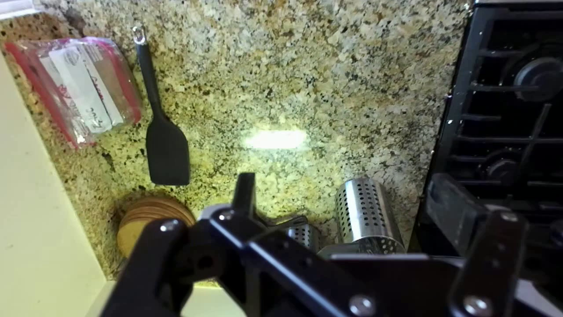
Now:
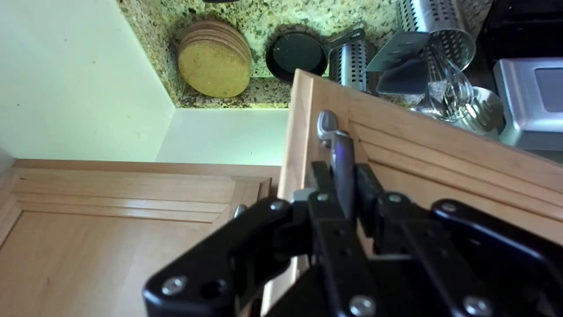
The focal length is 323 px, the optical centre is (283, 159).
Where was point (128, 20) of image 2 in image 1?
[70, 197]
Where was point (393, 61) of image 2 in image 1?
hidden
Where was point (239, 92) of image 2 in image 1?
hidden
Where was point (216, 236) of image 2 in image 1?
on the gripper
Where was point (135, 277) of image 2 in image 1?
out of view
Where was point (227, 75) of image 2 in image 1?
hidden
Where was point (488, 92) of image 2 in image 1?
hidden
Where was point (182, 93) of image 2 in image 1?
[117, 265]
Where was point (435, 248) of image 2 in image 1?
on the gripper
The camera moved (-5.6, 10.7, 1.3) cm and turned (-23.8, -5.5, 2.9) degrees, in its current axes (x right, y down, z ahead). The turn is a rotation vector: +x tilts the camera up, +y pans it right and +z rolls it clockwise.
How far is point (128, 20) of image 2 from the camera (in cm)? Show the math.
In image 1: (70, 197)
Lens distortion: small
Without the rotation = (70, 197) rotated by (23.8, 5.5, -2.9) degrees = (105, 71)
Disparity in y = 71 - 20 = 51 px
Pixels from centre = 71 - 159 = -88 px
Depth = (focal length × move down - pixels from centre × move ahead) / disparity = (323 × 10.7 - (-88) × 1.3) / 51 = (3456.1 - (-114.4)) / 51 = 3570.5 / 51 = 70.0 cm
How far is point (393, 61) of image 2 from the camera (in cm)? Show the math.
In image 1: hidden, so can't triangulate
Depth ≈ 53.9 cm
